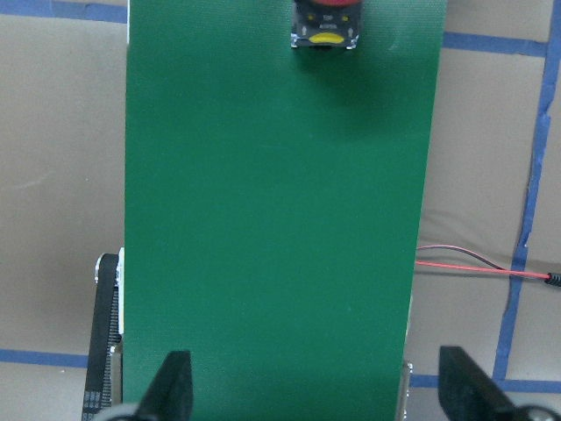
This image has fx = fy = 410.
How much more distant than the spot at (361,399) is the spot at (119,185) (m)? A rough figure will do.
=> 0.05
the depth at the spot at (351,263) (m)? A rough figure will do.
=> 0.21
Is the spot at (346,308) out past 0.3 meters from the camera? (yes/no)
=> no
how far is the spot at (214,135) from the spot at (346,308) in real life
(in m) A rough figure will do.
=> 0.11
